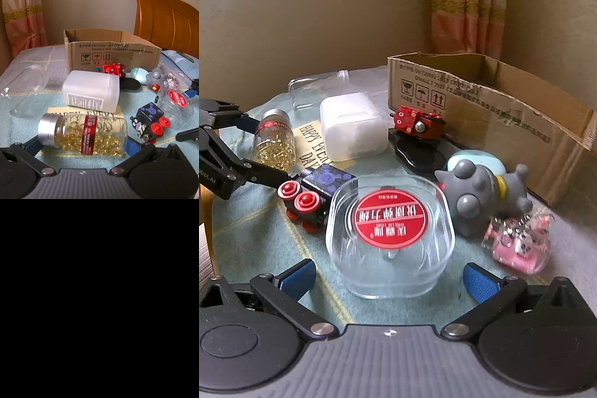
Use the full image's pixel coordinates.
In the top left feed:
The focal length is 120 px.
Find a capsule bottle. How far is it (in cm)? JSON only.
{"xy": [84, 136], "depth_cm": 11.2}
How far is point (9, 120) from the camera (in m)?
0.17
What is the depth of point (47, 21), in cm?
73.1
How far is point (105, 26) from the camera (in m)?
0.81
